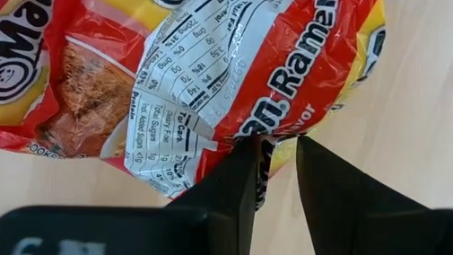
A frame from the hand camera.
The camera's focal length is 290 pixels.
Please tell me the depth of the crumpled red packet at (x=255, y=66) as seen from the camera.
Roughly 9 cm from the viewpoint.

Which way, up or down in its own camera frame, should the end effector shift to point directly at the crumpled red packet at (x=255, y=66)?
Shift up, then it points at the crumpled red packet at (x=255, y=66).

